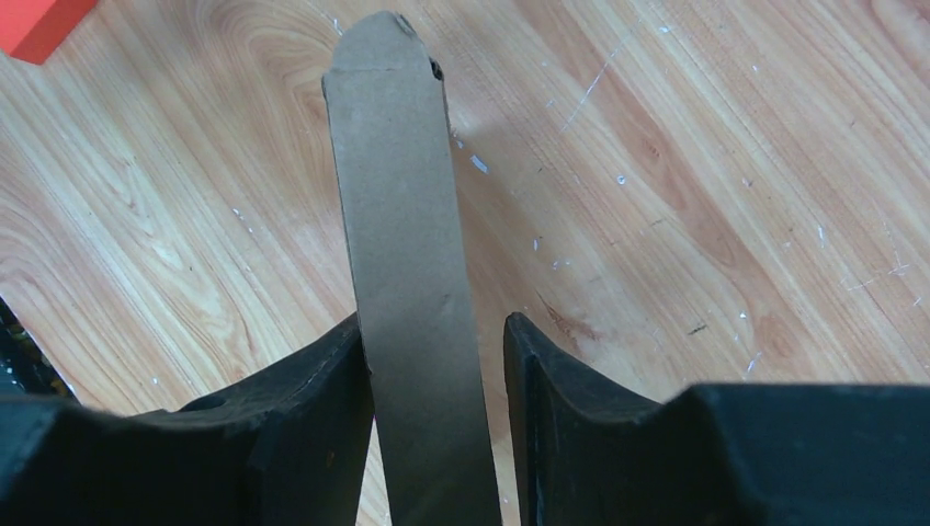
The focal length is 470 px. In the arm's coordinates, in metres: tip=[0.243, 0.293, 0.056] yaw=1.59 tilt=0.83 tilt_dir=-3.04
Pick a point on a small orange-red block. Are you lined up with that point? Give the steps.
Small orange-red block: at (27, 37)
Where the gripper would land if it went straight down: (441, 317)
Error right in the picture ≈ -0.174 m
Error up in the picture ≈ 0.108 m
Picture right, in the arm's axes = (cos(yaw), sin(yaw)) = (cos(1.59), sin(1.59)) = (-0.019, 1.000)
Picture up, in the arm's axes = (-sin(yaw), cos(yaw)) = (-1.000, -0.019)
Move = error right × picture right + error up × picture up = -0.174 × (-0.019, 1.000) + 0.108 × (-1.000, -0.019) = (-0.105, -0.176) m
New position = tip + move = (0.243, 0.293) + (-0.105, -0.176) = (0.138, 0.117) m
Length of the move = √((-0.105)² + (-0.176)²) = 0.205 m
Lined up (within 0.02 m)? 0.205 ≥ 0.02, so no
